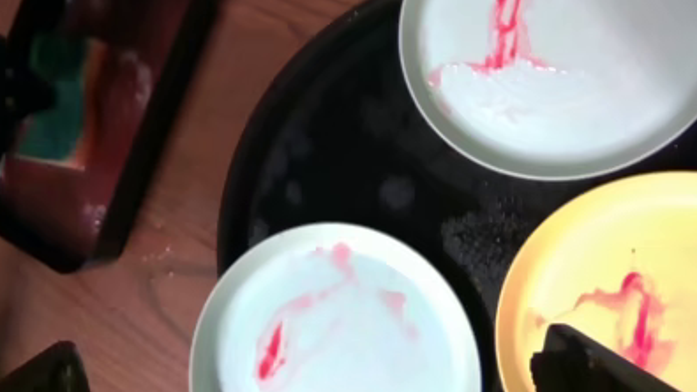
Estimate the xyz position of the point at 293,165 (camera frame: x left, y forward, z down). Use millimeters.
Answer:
(41, 421, -23)

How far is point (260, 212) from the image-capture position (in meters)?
0.424

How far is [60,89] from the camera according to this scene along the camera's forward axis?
1.612 feet

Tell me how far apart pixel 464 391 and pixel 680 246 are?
0.469ft

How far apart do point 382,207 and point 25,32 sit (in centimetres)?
36.9

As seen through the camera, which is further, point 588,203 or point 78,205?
point 78,205

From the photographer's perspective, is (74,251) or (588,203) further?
(74,251)

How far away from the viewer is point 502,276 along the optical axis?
0.365m

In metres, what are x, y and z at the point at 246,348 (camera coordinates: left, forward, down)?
(0.071, 0.392, 0.104)

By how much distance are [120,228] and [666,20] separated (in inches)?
15.87

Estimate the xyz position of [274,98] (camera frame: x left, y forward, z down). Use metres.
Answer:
(0.056, 0.420, -0.073)

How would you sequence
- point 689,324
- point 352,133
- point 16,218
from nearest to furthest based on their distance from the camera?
1. point 689,324
2. point 352,133
3. point 16,218

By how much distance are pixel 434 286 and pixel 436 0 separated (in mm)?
185

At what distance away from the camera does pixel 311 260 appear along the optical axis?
39.3 cm

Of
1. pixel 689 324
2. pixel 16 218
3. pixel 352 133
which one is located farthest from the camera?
pixel 16 218

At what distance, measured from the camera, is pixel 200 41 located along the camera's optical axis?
46.4 cm

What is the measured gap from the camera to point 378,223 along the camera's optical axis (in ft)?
1.298

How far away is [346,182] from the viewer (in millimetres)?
406

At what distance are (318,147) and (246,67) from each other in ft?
0.319

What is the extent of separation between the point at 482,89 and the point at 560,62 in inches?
1.88

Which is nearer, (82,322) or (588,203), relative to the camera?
(588,203)

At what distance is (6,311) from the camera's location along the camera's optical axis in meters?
0.501

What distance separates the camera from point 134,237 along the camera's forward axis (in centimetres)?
46.5
